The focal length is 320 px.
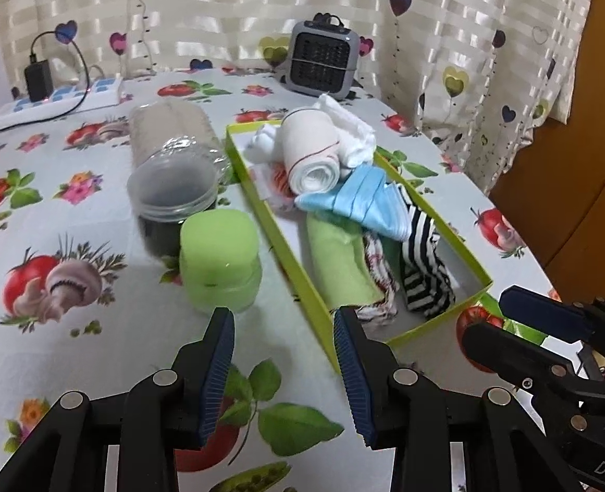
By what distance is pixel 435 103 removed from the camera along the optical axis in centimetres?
64.8

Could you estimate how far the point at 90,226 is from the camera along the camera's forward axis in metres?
0.25

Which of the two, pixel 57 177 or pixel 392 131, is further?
pixel 392 131

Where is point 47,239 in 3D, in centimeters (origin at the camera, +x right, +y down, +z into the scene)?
(-23.5, -0.4, 22.9)

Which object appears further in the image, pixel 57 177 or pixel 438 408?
pixel 57 177

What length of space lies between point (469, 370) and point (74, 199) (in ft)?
1.31

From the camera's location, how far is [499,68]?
27.34 inches

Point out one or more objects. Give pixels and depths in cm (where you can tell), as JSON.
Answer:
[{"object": "tomato-print worktop", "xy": [22, 212], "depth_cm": 24.1}, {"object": "clear plastic container", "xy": [173, 160]}, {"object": "lime-green lidded jar", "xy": [220, 259], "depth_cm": 18.1}, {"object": "grey fan heater", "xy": [323, 58], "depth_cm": 47.2}, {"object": "yellow-green box", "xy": [439, 322], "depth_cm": 23.1}]

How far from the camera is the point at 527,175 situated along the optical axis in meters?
0.84

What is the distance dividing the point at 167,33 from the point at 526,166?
1056 mm

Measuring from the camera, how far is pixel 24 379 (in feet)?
0.48

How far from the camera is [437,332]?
0.786 feet

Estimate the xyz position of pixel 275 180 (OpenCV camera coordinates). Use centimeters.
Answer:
(-2.3, -5.6, 26.9)

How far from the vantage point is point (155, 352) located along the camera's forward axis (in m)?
0.19

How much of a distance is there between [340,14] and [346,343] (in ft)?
2.21

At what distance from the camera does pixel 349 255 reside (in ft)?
0.76

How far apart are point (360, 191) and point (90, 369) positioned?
0.23m

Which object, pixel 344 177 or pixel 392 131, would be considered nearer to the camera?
pixel 344 177
